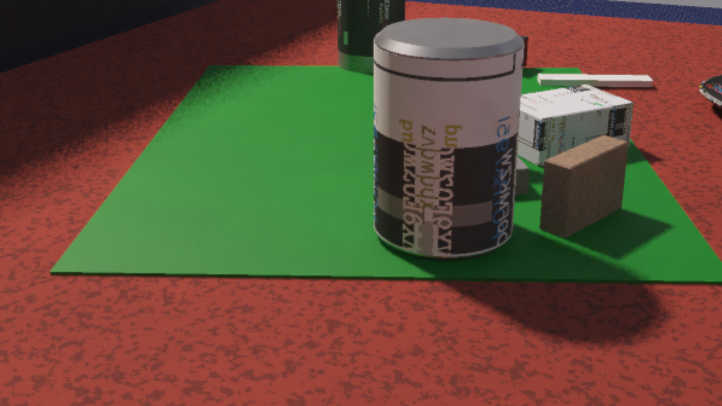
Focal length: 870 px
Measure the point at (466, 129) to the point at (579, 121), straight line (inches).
6.9

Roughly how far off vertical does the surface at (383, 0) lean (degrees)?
0

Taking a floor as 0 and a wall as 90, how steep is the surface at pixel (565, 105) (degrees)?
0

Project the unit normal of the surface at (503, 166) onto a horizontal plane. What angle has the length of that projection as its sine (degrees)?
90

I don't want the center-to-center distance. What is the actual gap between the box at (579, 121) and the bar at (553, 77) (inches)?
4.2

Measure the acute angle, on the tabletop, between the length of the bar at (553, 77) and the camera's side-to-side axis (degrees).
4

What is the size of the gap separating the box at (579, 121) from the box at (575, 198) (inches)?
2.3

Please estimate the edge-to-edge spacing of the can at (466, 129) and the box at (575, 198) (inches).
0.6

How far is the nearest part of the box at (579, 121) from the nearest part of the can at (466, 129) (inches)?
3.1

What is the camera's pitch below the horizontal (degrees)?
24

